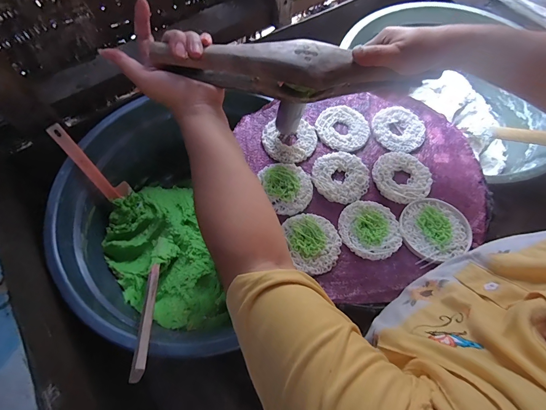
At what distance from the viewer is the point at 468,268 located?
0.32 metres

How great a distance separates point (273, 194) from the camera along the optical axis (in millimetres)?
417

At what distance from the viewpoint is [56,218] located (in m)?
0.42

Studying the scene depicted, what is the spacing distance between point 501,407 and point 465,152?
1.286 ft

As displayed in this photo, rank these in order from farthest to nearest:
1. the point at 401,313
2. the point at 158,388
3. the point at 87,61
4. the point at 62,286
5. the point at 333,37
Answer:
1. the point at 333,37
2. the point at 87,61
3. the point at 158,388
4. the point at 62,286
5. the point at 401,313

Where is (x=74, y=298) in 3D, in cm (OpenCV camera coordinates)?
(-24.1, 11.3, 37.0)

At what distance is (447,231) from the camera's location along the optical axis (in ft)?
1.29

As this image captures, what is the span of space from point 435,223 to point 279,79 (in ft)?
0.88

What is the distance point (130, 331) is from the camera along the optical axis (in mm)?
374

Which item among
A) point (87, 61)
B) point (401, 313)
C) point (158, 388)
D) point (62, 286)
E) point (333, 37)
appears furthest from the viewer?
point (333, 37)

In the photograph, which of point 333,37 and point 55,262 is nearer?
point 55,262

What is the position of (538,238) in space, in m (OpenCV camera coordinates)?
(0.257, 0.033, 0.295)

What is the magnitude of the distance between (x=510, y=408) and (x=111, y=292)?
0.47m

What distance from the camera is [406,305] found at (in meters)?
0.31

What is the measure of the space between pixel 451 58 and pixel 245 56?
22.0cm

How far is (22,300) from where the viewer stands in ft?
1.06

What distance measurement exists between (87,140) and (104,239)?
0.530ft

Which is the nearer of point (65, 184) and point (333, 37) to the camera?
point (65, 184)

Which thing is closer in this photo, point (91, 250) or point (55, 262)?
point (55, 262)

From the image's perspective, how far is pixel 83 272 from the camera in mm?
420

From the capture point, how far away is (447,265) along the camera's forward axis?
0.33 meters

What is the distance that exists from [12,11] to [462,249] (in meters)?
0.76

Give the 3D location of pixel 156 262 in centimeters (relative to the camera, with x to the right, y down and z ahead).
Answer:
(-17.5, 8.6, 45.8)
